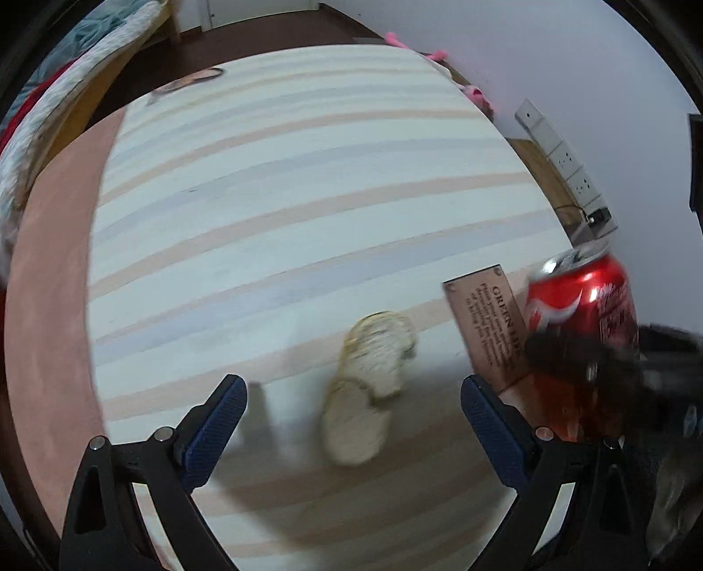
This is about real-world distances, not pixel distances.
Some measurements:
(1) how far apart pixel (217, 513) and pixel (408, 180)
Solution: 24.1 centimetres
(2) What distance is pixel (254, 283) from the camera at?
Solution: 14.1 centimetres
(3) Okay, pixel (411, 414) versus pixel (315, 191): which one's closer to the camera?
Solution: Pixel (411, 414)
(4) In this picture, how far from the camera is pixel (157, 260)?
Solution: 13.9 centimetres
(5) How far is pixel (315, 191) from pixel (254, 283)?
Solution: 6.9 centimetres
